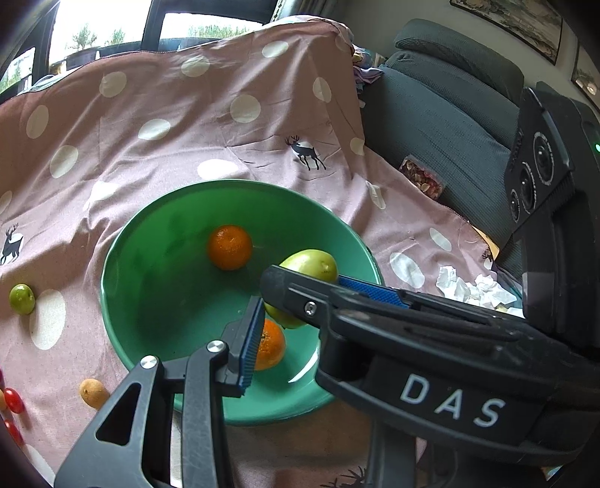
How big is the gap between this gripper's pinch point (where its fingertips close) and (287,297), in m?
0.04

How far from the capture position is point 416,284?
312 millimetres

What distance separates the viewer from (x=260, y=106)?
1.414 feet

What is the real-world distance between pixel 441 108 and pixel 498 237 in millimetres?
418

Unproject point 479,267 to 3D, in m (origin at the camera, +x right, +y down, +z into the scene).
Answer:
(0.409, 0.049, 0.411)

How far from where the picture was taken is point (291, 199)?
223 mm

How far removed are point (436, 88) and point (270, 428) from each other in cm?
94.0

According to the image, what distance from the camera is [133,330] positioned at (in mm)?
125

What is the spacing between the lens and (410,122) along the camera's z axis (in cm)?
53.8

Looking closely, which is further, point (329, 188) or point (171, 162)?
point (329, 188)

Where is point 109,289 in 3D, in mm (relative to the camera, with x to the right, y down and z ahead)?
(-123, 28, 108)

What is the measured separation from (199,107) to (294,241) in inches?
15.14

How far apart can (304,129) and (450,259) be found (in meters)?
0.42

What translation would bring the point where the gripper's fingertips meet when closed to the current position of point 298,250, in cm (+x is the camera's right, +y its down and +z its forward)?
(-0.2, -3.0, 11.3)

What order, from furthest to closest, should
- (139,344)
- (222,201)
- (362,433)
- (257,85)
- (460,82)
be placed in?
(460,82)
(257,85)
(222,201)
(362,433)
(139,344)

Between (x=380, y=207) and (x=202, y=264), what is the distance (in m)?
0.36

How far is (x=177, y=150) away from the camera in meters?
0.35

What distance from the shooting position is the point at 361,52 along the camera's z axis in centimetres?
52.1

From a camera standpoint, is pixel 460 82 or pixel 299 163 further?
pixel 460 82

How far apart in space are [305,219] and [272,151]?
0.885 ft

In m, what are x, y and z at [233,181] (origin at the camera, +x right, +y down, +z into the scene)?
(-0.065, -0.062, 0.210)

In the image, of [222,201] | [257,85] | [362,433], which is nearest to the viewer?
[362,433]

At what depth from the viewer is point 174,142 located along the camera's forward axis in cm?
35.3

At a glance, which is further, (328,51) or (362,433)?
(328,51)

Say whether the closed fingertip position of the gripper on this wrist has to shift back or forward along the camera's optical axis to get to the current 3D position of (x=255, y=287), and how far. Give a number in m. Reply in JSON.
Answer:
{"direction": "forward", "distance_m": 0.095}

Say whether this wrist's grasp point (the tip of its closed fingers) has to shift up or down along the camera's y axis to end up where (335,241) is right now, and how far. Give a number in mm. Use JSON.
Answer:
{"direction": "up", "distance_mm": 38}

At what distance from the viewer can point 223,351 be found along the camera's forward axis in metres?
0.07
